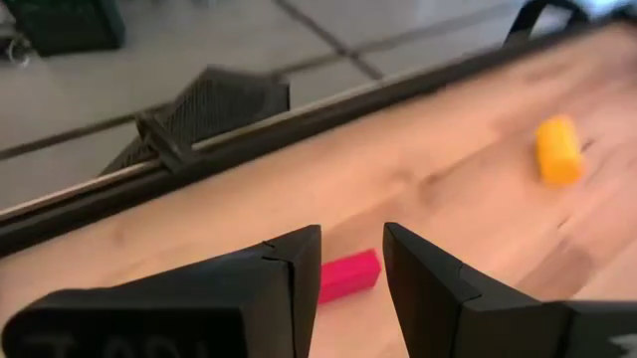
1. Is the yellow bar block located at (560, 159) less than 0.62 meters from the gripper's fingertips? True or false?
True
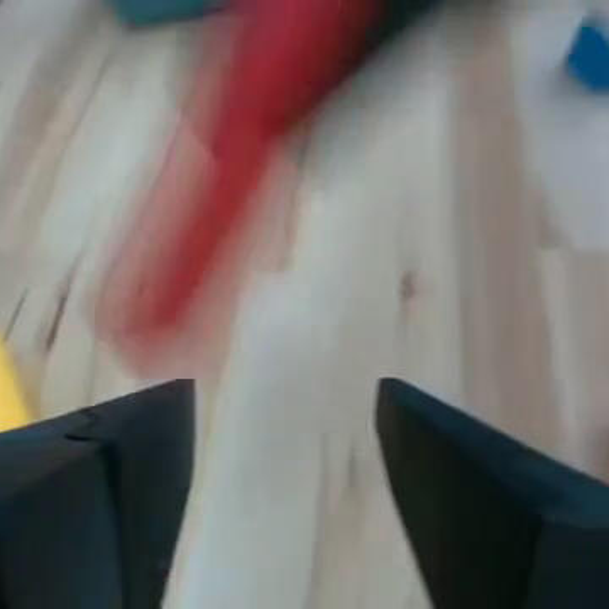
2. Is the blue block located at (599, 68) less than 0.15 meters from the gripper's fingertips? True or false?
False
